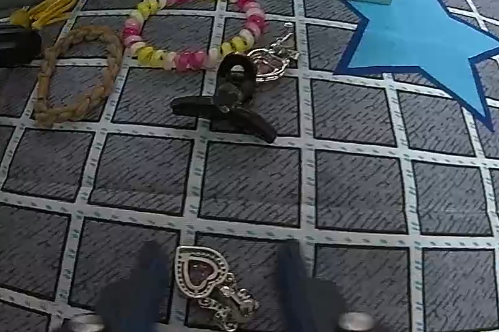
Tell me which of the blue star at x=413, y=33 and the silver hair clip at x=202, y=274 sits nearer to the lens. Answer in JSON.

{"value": "silver hair clip"}

